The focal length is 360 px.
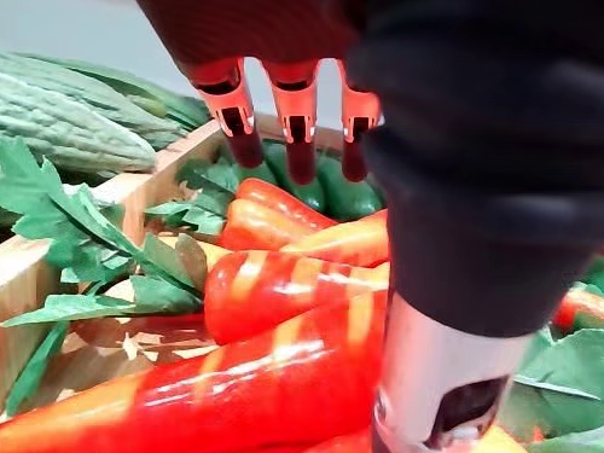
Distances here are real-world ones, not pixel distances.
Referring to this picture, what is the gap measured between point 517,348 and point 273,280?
10.7cm

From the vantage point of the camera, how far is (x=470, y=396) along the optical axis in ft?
0.216

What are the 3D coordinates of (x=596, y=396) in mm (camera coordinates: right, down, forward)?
(111, 64, 123)

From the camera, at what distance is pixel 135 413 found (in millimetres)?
113

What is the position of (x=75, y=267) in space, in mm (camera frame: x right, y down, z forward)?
(-105, 20, 183)

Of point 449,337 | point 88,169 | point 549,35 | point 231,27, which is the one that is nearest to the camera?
point 549,35

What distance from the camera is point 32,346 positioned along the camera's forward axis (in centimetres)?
17.2

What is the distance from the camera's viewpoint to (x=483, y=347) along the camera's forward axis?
0.196ft

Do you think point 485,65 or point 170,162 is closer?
point 485,65

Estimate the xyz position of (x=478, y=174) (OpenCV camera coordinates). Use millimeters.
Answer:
(24, -7, 49)

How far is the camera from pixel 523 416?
13.0 centimetres

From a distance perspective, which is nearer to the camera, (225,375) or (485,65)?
(485,65)

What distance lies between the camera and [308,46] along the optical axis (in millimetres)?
90

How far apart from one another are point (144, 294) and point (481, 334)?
0.533 ft

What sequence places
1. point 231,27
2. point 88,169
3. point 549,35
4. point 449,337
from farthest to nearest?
point 88,169
point 231,27
point 449,337
point 549,35

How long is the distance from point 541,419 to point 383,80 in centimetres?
14.7

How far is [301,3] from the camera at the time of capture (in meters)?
0.078

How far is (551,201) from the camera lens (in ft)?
0.154

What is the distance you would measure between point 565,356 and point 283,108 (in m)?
0.152

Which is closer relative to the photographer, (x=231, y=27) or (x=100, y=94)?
(x=231, y=27)

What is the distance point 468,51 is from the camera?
0.044 meters

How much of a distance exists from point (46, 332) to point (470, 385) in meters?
0.187

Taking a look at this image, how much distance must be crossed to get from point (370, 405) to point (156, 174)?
24.5 centimetres
